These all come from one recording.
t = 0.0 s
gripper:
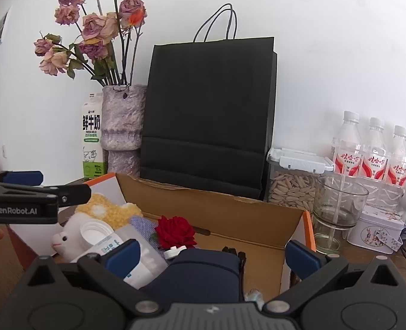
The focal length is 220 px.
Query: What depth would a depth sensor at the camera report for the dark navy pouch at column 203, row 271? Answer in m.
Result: about 0.153 meters
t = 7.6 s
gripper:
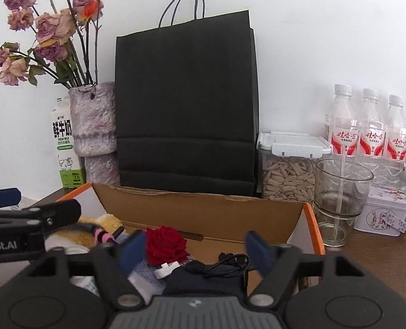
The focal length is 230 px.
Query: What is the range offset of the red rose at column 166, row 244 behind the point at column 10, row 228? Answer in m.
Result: about 0.160 meters
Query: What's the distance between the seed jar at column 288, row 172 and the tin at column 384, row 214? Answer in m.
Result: about 0.180 meters
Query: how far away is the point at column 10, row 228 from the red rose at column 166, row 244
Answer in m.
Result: about 0.180 meters
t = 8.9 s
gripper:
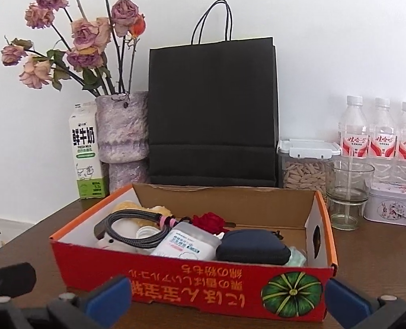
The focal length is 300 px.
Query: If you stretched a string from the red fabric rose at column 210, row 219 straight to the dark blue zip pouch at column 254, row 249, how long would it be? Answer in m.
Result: about 0.171 meters
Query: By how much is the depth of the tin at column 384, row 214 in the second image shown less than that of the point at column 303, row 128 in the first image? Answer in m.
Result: 0.168 meters
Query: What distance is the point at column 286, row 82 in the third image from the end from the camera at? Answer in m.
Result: about 0.426 meters
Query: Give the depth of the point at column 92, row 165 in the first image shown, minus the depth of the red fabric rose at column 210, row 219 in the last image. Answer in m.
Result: 0.119 meters
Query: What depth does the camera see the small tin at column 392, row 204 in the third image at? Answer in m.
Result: about 0.454 meters
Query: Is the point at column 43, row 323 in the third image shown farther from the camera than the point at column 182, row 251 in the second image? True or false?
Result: false
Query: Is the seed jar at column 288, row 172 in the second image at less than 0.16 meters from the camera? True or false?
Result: false
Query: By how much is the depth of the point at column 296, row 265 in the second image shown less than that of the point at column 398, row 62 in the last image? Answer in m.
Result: 0.439 meters
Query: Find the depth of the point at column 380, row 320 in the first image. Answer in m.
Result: about 0.033 meters
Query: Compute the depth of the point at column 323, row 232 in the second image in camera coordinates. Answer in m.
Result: about 0.274 meters
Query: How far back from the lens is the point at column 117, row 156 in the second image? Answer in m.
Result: about 0.457 meters
